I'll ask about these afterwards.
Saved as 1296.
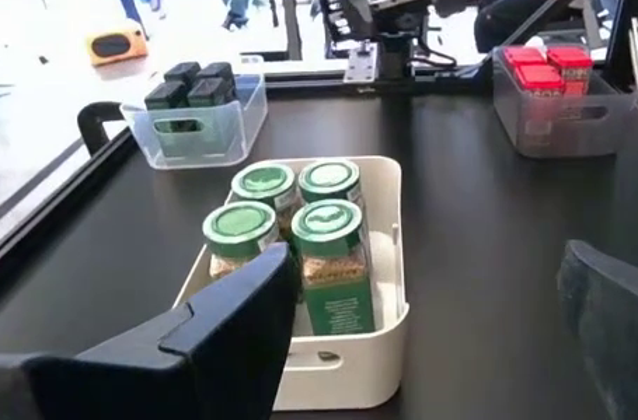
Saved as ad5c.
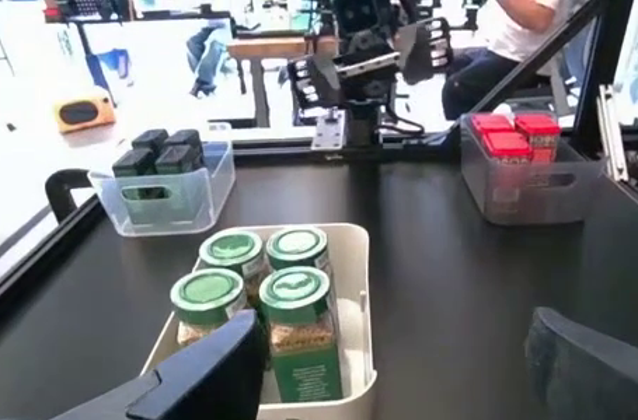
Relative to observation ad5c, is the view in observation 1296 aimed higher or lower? lower
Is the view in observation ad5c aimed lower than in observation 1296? no
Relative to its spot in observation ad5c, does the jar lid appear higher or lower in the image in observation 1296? higher
